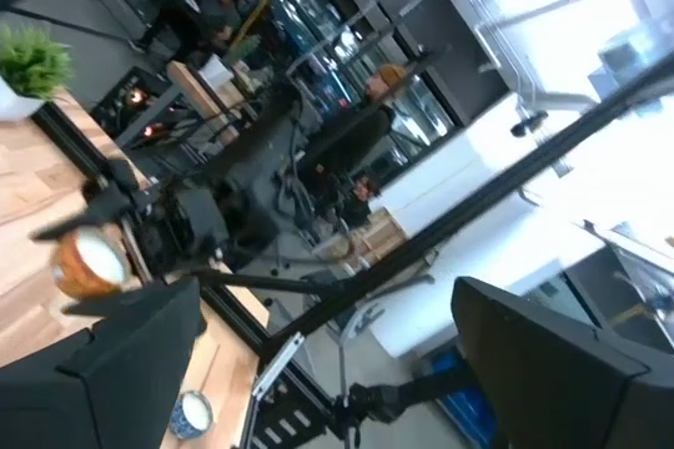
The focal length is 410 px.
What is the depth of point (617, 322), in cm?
333.5
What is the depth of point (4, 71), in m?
0.593
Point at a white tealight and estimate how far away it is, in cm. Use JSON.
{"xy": [96, 253], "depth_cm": 34.3}
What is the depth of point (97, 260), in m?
0.340
